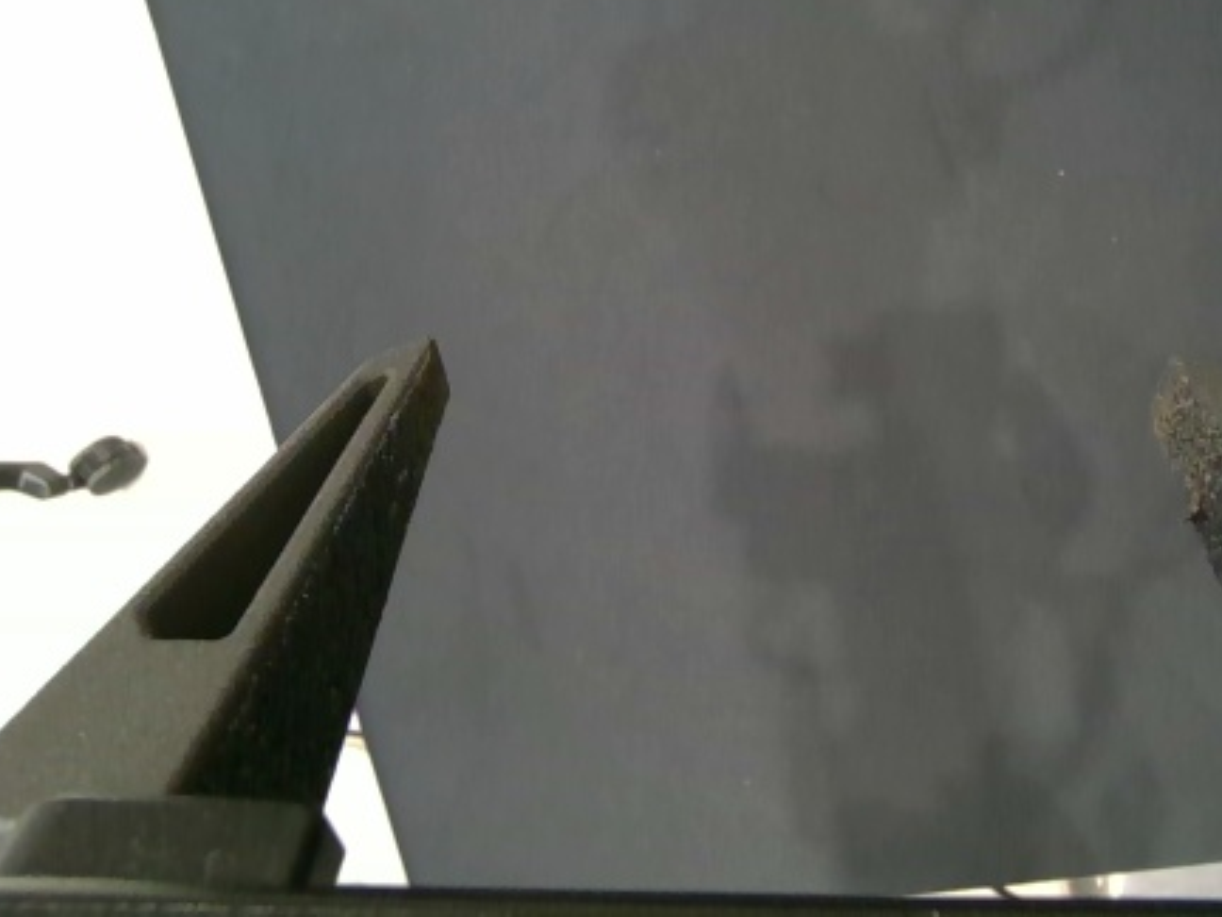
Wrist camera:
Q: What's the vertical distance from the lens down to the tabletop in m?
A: approx. 0.333 metres
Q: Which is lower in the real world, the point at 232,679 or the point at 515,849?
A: the point at 515,849
